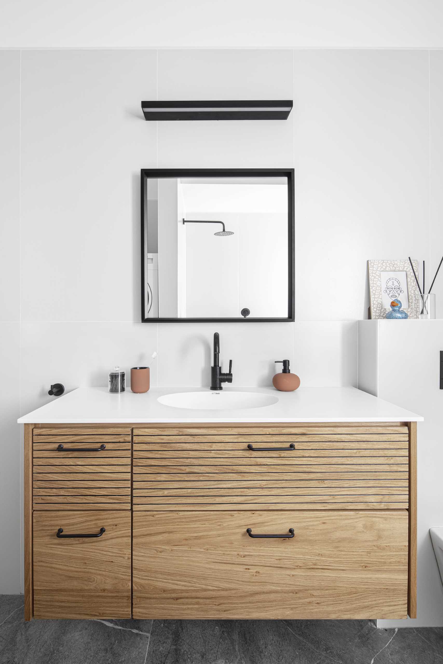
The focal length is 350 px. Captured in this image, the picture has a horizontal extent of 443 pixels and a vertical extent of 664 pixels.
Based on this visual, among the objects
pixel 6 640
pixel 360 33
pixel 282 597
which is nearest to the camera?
pixel 282 597

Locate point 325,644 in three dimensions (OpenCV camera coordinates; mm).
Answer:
(399, 1197, 1358)

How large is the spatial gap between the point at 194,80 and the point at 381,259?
1.24 meters

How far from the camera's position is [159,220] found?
1.72 m

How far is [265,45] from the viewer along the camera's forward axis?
1.68 meters

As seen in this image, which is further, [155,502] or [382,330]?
[382,330]

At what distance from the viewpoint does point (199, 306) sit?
1.71m

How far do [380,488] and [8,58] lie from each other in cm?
243

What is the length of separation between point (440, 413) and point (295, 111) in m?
1.52

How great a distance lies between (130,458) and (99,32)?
1.92 meters

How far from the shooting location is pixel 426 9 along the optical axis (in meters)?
1.66

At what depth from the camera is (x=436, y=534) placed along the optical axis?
1.41m

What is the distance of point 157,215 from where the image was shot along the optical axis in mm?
1716

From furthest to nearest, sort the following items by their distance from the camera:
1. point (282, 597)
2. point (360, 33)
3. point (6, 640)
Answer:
1. point (360, 33)
2. point (6, 640)
3. point (282, 597)

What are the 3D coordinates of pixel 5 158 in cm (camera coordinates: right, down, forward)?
(-103, -83, 169)

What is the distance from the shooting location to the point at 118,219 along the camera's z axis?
1.71 metres

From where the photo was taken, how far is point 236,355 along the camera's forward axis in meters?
1.73

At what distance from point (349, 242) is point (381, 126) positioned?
1.87 feet

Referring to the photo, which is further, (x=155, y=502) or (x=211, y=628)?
(x=211, y=628)

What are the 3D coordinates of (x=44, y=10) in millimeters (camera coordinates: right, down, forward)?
(-828, -1506, 1660)

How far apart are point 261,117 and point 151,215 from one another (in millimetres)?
686

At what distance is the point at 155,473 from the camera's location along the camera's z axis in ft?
3.86
